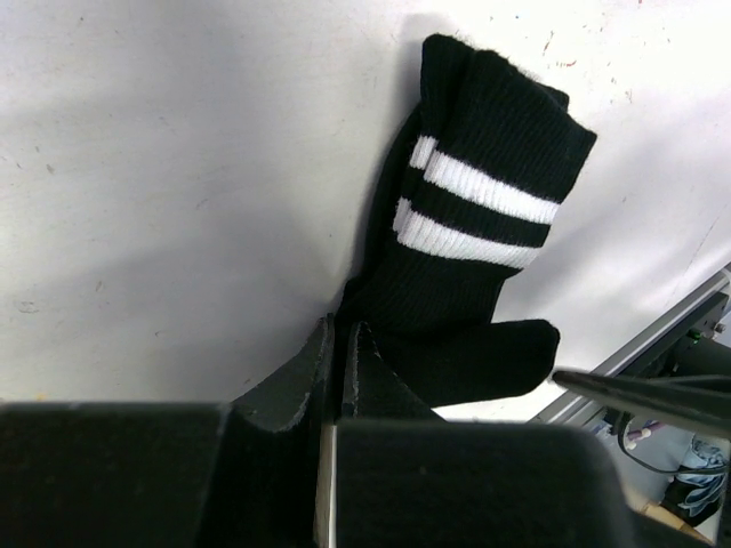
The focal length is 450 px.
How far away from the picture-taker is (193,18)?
96mm

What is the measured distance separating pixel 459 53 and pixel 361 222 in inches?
2.24

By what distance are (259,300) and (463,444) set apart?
108 mm

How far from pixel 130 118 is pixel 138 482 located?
8.8 centimetres

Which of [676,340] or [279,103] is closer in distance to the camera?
[279,103]

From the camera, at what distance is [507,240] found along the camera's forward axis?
0.507ft

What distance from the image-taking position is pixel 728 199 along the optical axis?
366mm

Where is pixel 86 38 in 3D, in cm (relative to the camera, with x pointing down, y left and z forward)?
(-4.7, 5.4, 8.6)

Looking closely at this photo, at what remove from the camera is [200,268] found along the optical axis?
0.389ft

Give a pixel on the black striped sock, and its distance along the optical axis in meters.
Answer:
(480,194), 0.138 meters

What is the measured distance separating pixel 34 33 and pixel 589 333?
12.40 inches

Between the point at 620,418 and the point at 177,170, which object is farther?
the point at 620,418

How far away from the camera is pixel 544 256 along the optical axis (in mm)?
222

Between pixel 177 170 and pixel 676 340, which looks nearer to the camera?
pixel 177 170

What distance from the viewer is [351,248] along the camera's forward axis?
0.482 ft

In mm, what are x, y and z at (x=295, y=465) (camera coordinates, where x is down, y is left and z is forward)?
(22, 8, 52)

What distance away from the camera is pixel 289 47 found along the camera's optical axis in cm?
11.0

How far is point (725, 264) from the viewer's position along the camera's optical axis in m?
0.445
